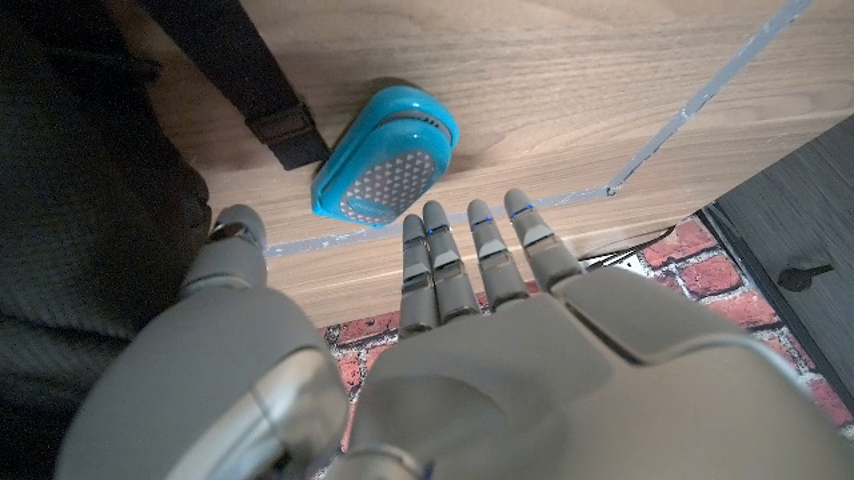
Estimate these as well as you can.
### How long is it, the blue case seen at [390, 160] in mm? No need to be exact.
78 mm.

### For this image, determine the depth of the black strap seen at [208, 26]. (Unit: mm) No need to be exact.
105 mm.

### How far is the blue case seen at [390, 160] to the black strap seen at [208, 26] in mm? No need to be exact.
78 mm.

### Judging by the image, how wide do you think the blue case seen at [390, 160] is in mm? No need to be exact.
48 mm.

